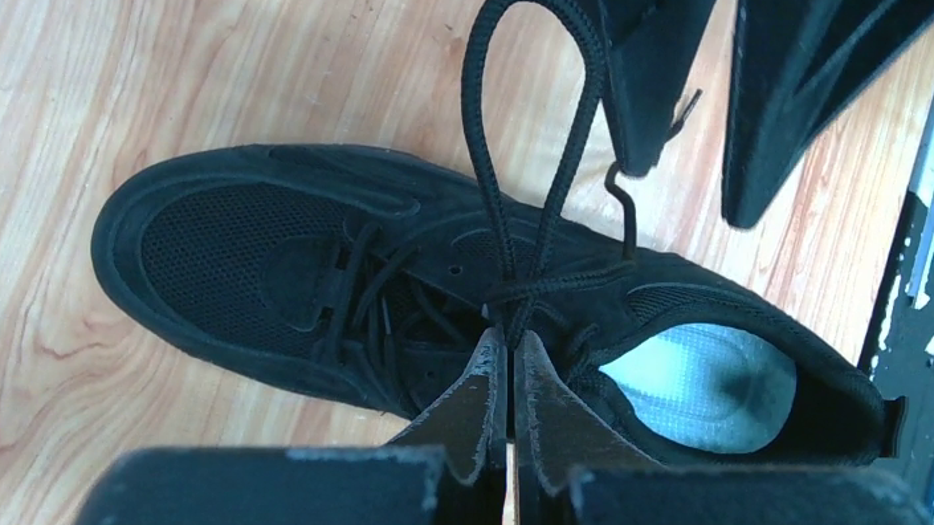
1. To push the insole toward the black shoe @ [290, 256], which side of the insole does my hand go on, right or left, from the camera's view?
right
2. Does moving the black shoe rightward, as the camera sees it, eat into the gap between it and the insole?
yes
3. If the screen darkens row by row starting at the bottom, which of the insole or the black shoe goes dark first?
the insole
